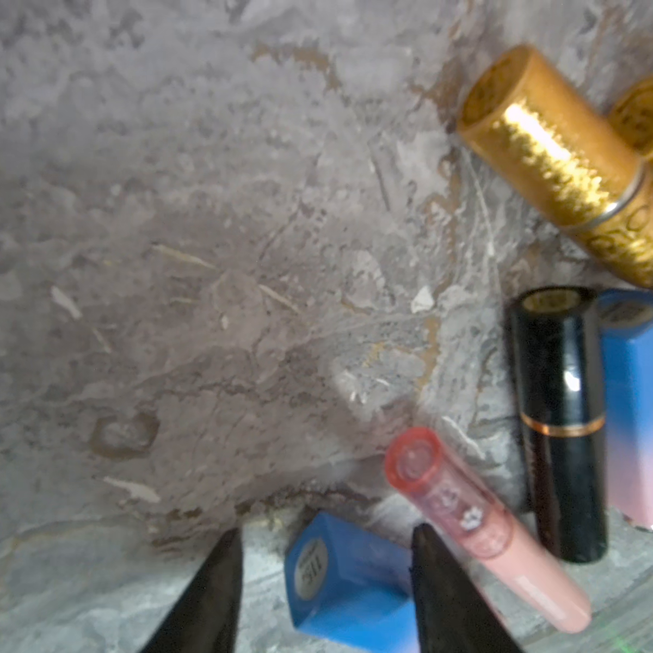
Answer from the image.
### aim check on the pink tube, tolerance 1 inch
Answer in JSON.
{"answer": false}

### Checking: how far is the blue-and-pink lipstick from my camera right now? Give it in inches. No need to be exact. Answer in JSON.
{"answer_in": 3}

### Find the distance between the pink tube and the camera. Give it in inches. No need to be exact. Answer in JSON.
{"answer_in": 4}

